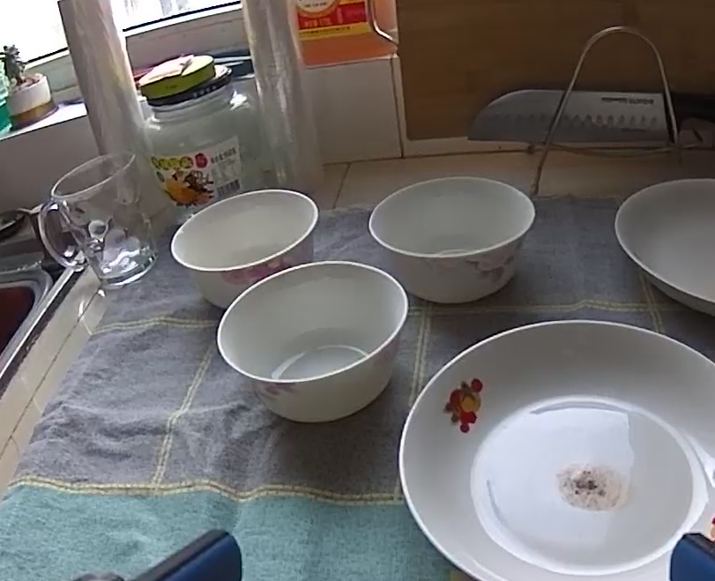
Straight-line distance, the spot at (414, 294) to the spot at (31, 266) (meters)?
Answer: 0.435 meters
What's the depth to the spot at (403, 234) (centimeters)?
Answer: 48.5 centimeters
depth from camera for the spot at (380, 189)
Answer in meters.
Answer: 0.627 meters
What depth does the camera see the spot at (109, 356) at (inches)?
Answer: 18.8 inches
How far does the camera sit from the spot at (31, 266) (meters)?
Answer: 0.643 meters
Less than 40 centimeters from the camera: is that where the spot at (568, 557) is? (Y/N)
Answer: Y
